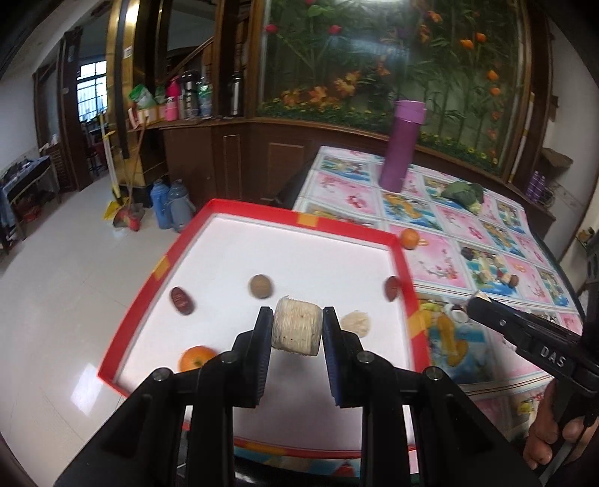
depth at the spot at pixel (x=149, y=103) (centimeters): 116.5
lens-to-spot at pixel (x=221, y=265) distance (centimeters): 24.4
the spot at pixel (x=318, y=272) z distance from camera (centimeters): 25.7
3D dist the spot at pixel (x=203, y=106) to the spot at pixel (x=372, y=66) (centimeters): 111.4
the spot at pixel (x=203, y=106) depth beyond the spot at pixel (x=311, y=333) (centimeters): 114.0
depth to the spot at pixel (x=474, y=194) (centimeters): 46.1
